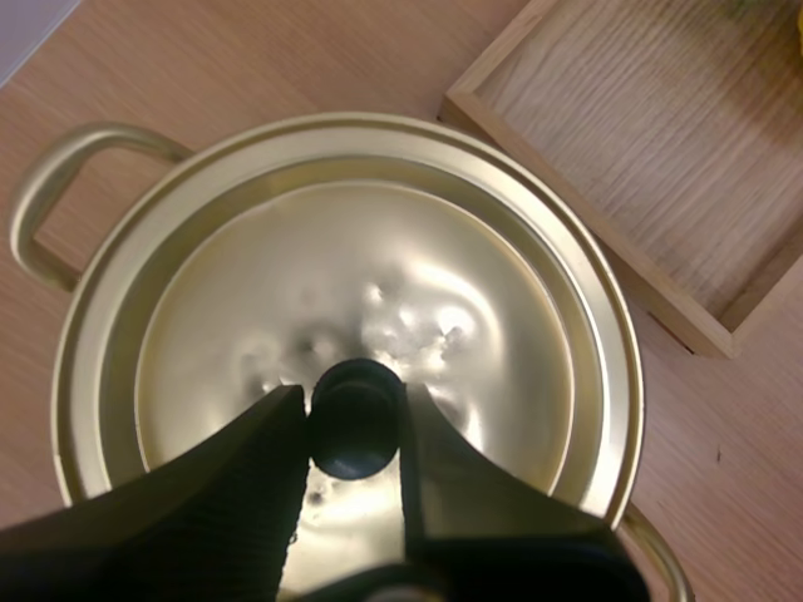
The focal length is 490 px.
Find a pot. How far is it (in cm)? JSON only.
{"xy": [310, 243], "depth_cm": 14.5}
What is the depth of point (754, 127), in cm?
21.4
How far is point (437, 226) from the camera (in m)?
0.147
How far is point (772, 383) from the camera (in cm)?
22.4
